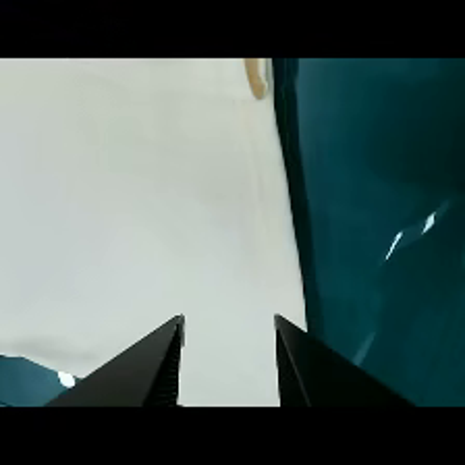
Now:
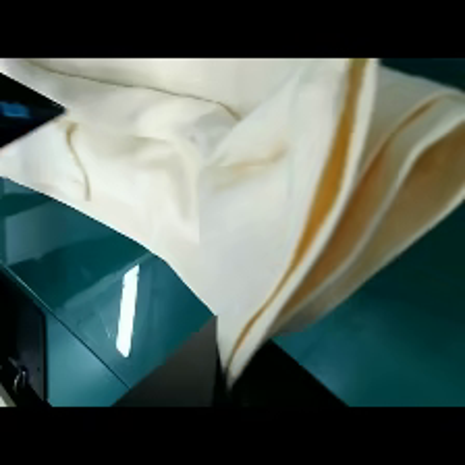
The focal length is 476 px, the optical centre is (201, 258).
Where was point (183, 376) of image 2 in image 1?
on the gripper
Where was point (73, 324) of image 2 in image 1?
out of view
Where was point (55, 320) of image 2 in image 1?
out of view
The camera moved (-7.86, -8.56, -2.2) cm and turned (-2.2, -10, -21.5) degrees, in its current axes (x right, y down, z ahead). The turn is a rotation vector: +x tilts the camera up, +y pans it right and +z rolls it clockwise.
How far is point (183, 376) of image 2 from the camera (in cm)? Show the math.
Match in image 1: it moves with the camera, so can't triangulate
Depth ≈ 11.7 cm
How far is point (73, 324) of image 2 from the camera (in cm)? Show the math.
Match in image 1: out of view, so can't triangulate
Depth ≈ 59.5 cm
